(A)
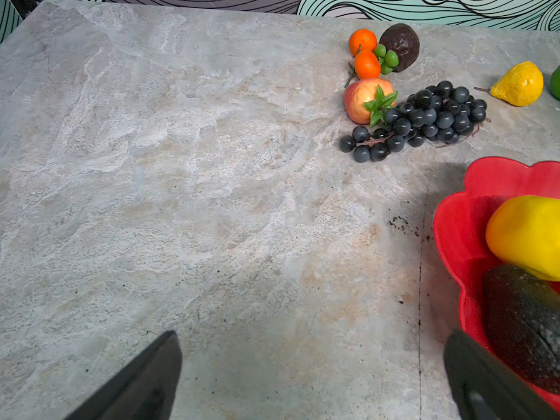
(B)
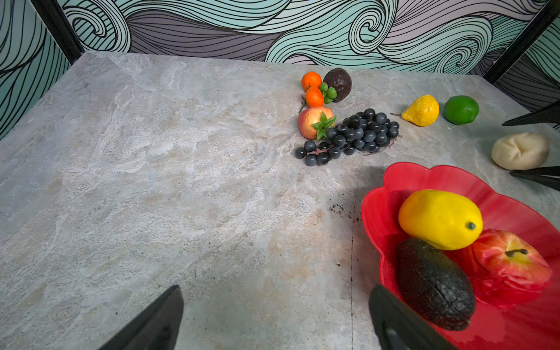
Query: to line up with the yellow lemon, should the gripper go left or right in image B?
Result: right
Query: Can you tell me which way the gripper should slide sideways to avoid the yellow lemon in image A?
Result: left
